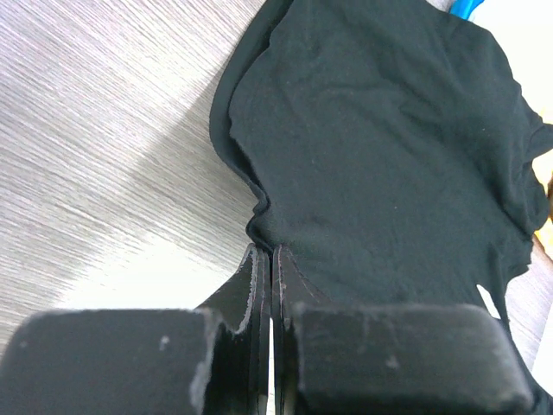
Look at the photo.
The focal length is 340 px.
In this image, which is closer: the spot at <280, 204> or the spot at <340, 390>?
the spot at <340, 390>
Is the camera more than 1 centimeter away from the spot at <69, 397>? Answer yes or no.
yes
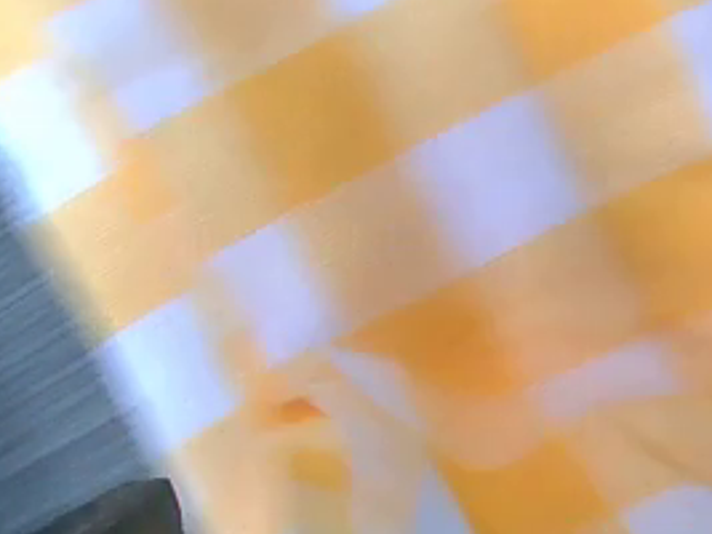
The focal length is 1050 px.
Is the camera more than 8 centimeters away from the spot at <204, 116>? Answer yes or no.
yes
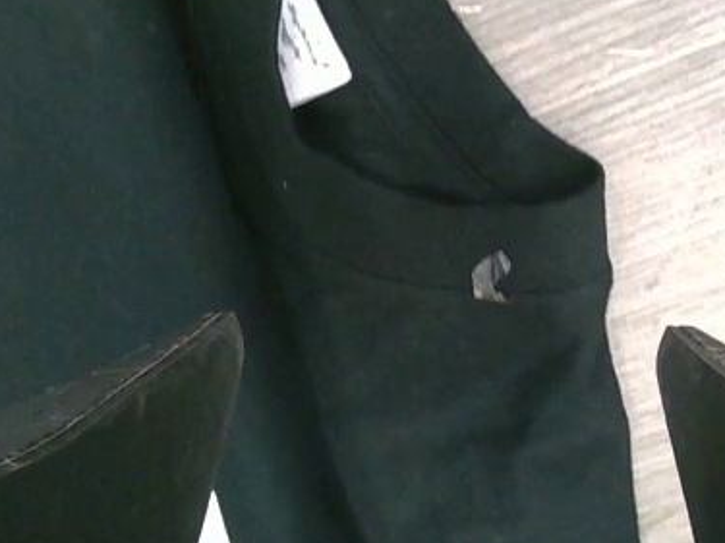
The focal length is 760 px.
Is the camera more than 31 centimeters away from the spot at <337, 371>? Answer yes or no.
no
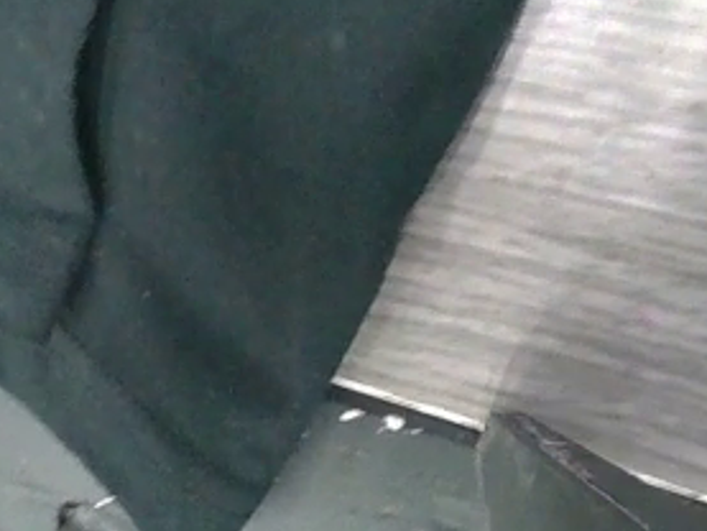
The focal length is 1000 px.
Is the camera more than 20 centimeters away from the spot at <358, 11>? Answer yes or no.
no
